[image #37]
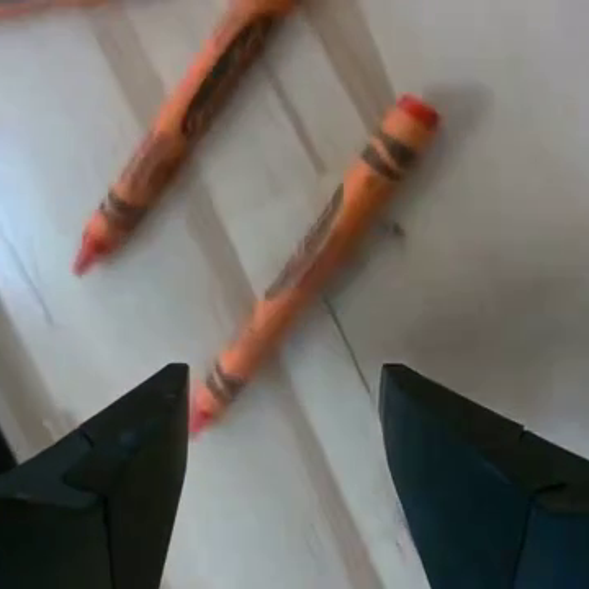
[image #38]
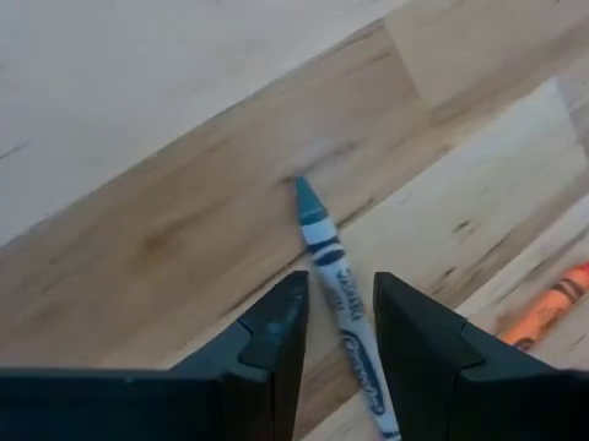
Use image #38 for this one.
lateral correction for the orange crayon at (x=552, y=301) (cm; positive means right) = 7
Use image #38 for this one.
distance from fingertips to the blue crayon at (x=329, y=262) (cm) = 1
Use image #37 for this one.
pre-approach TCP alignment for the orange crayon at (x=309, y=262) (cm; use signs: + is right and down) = (0, -3)
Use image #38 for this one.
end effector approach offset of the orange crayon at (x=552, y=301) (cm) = 2
